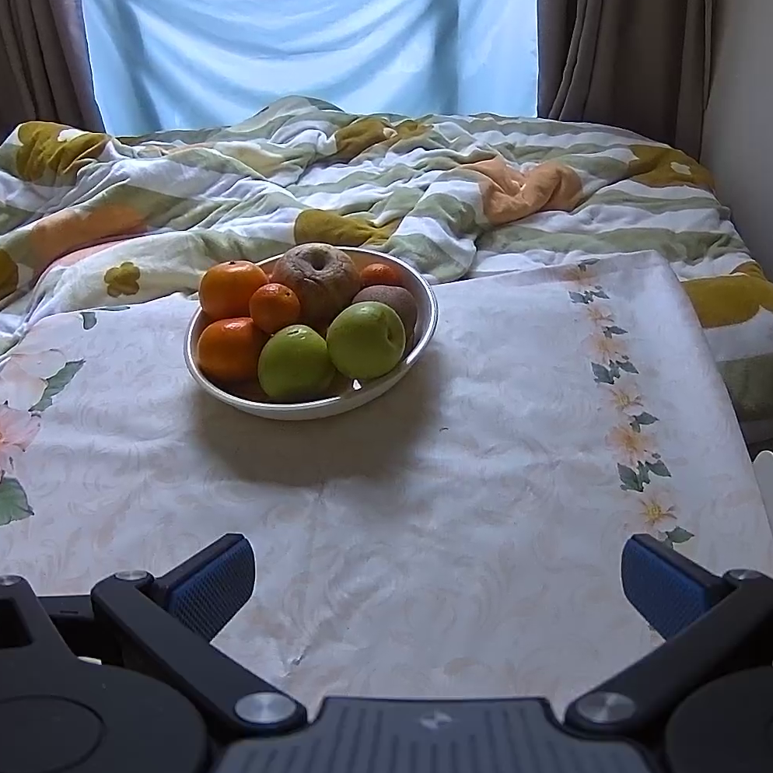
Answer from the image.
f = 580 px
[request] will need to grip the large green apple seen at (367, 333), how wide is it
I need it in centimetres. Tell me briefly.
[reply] Roughly 5.0 cm.
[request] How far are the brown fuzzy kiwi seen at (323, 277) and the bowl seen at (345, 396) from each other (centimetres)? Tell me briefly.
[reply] My estimate is 10.3 cm.
